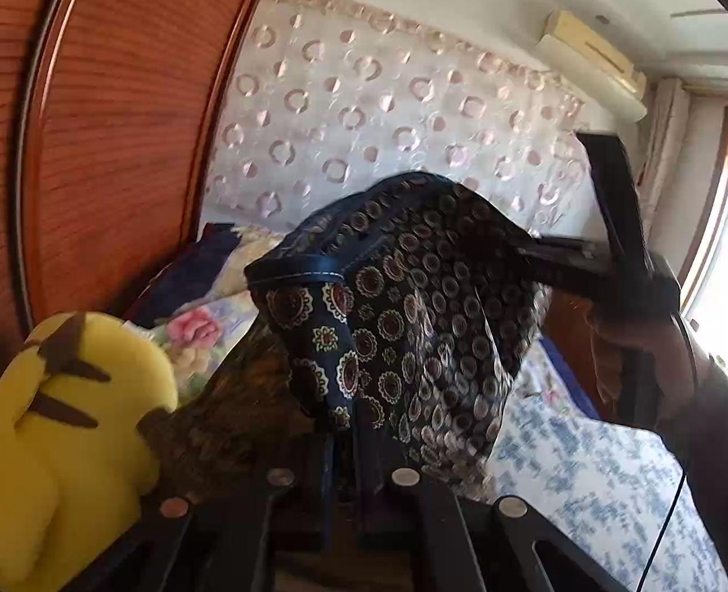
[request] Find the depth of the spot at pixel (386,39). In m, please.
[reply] About 1.53 m from the camera.
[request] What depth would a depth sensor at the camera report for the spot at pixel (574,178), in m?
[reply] Its depth is about 1.85 m.
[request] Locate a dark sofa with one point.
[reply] I don't see the dark sofa anywhere in the frame.
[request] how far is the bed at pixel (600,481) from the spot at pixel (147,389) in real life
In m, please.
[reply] About 0.54 m apart.
